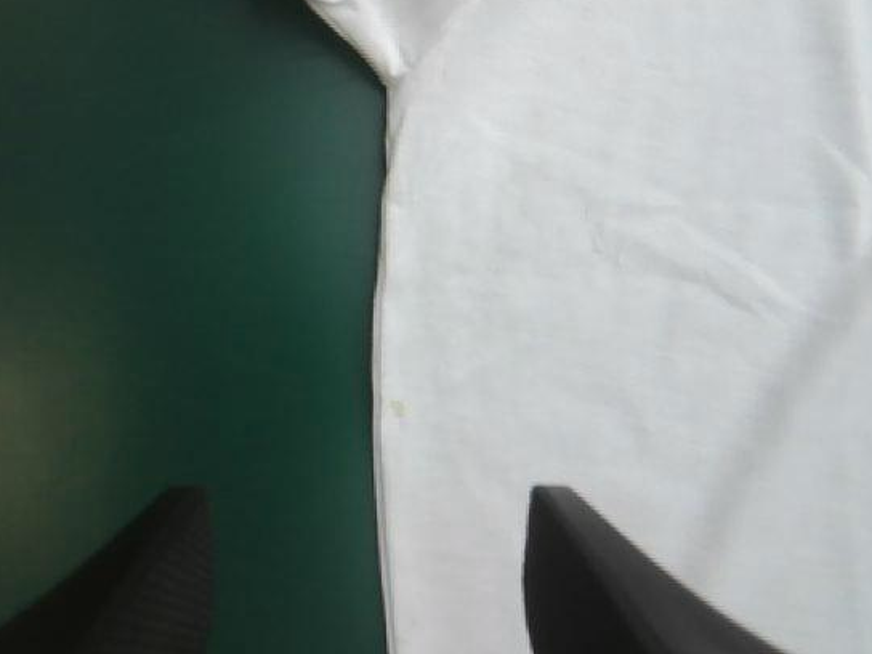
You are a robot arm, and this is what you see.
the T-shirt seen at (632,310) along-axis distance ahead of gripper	5.9 inches
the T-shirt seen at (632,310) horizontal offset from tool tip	3.5 inches to the right
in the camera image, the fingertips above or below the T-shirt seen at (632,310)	below
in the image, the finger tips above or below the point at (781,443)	below
